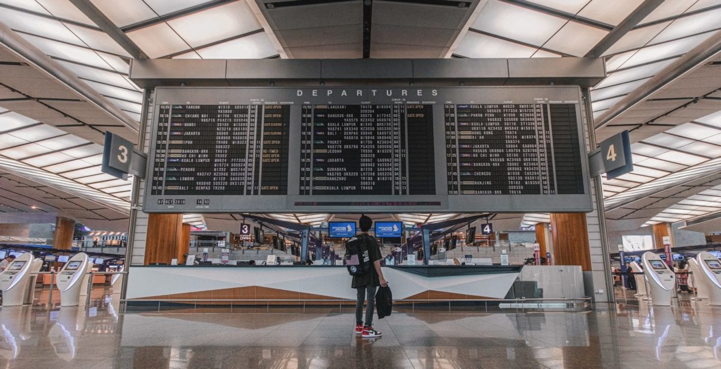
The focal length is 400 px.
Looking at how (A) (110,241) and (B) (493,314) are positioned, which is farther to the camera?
(A) (110,241)

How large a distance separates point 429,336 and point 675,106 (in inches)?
441

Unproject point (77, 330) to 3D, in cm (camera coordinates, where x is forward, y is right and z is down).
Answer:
(538, -378, 195)

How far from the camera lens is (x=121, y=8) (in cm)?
720

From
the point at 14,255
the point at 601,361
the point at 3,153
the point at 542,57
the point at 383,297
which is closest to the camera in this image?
the point at 601,361

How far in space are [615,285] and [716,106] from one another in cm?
1962

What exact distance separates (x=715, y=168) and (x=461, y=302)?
16850 mm

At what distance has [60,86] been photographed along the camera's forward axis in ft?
33.6

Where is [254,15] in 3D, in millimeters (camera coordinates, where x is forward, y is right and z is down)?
(7863, -2075, -3304)

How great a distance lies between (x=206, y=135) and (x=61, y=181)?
1646cm

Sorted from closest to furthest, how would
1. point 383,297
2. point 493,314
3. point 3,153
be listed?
1. point 383,297
2. point 493,314
3. point 3,153

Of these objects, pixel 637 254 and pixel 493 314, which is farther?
pixel 637 254

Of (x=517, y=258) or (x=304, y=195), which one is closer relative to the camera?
(x=304, y=195)

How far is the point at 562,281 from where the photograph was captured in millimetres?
9328

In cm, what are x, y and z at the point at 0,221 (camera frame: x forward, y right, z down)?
(3259, -2922, 297)

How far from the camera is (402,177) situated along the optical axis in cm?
788

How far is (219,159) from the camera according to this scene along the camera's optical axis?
7961mm

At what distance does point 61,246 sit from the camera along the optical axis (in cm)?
3034

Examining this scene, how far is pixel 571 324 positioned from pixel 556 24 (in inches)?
221

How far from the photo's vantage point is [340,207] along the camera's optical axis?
25.2ft

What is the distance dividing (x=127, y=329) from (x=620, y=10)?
960 cm

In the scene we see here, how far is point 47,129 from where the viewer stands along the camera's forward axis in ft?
44.7

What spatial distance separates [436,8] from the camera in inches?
294
